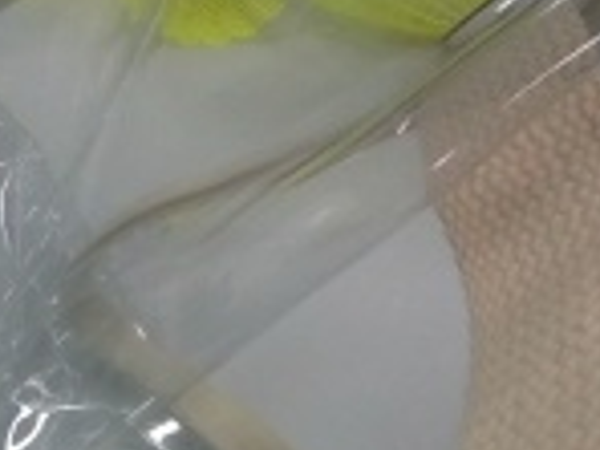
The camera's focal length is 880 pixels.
The camera is separated from point (188, 273) by 214 millimetres.
The z-distance from the camera to point (289, 411) is 191 millimetres.
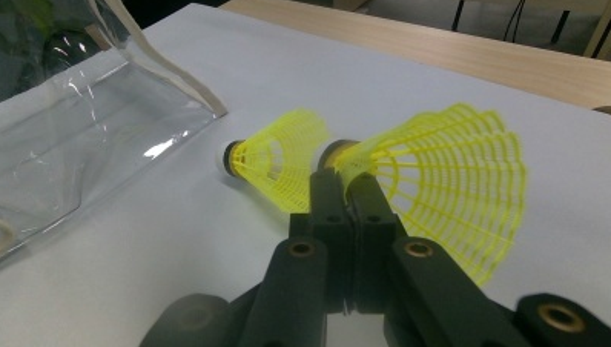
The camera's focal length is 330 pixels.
The camera is separated from the bag at (77, 122) by 338 millimetres.
The z-distance from the camera to point (289, 109) is 292 millimetres.
